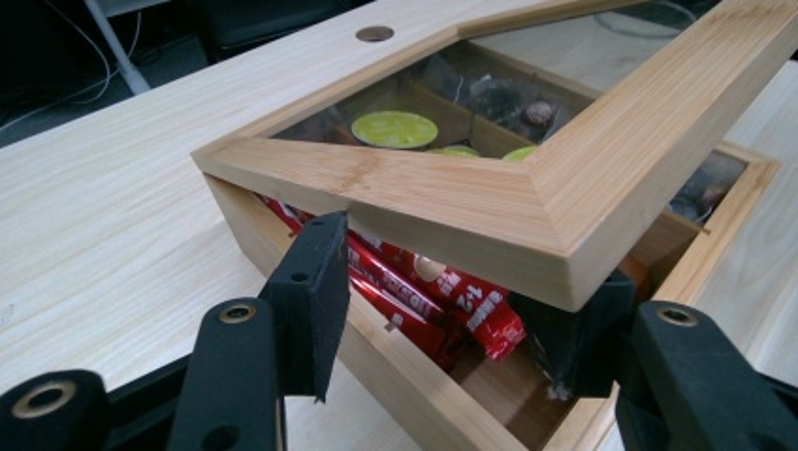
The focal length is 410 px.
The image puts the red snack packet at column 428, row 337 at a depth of 7 inches.
